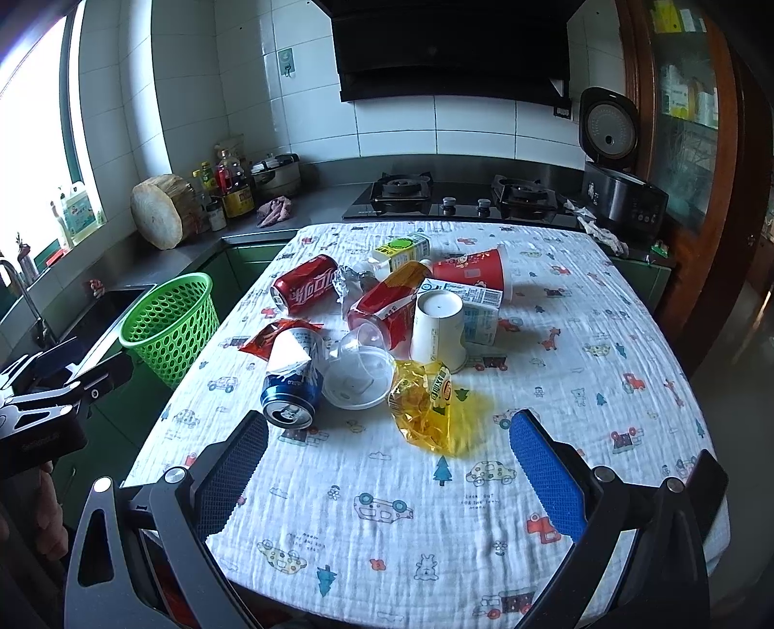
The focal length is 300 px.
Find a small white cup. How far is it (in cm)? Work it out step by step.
Pixel: (439, 317)
Endpoints: (413, 327), (462, 333)
Apparent size = sqrt((462 - 413)^2 + (333 - 327)^2) = 49 px
Physical size ≈ 5.5 cm
Distance = focal length * physical size / apparent size = 300 * 5.5 / 49 = 33.7 cm
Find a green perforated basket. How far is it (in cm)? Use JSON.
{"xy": [178, 324], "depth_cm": 47.3}
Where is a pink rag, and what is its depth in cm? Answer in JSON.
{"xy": [275, 210], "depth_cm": 91.7}
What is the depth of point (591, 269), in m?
0.51
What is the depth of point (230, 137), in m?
1.07
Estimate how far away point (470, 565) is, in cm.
18.7
